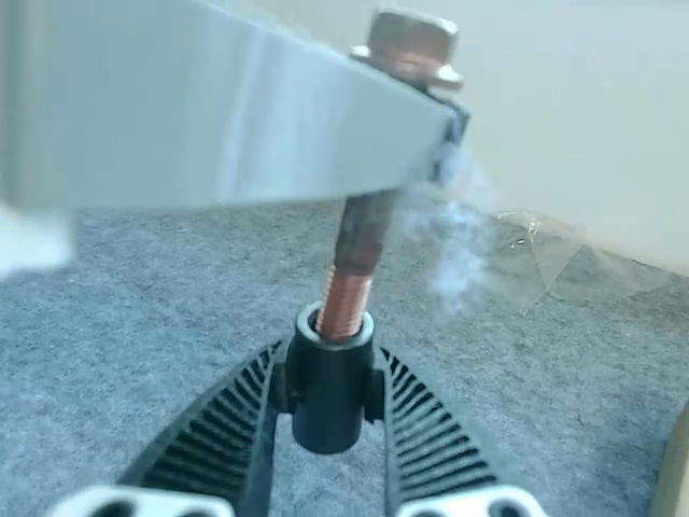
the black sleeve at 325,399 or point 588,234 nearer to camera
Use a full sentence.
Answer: Weighing the black sleeve at 325,399 against point 588,234 for camera distance, the nearer is the black sleeve at 325,399.
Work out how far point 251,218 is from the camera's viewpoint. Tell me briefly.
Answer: Looking through the camera, point 251,218 is about 480 millimeters away.
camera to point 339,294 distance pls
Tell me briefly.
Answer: The scene depth at point 339,294 is 102 millimeters.
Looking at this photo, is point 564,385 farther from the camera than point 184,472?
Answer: Yes
